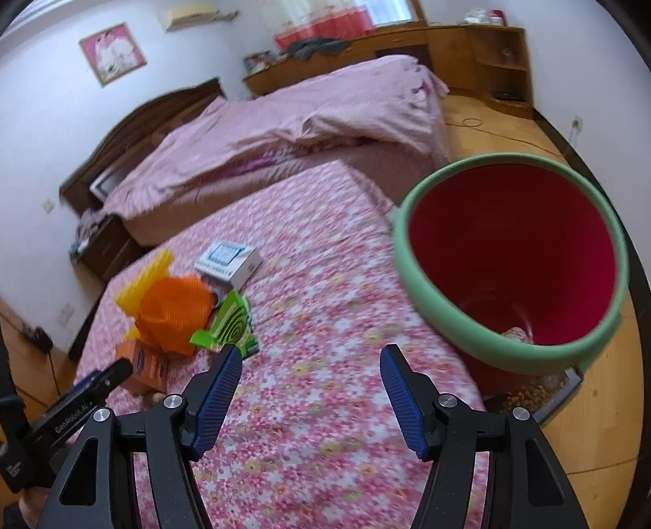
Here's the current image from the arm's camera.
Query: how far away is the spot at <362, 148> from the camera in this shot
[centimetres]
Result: ~66.4 centimetres
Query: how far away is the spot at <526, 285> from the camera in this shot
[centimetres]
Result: ~33.4 centimetres
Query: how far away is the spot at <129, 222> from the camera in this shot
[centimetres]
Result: ~133.5 centimetres
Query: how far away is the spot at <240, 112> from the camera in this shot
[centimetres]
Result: ~180.5 centimetres
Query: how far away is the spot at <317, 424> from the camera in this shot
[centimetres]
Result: ~15.7 centimetres
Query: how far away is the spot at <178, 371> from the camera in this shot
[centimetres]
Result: ~22.6 centimetres
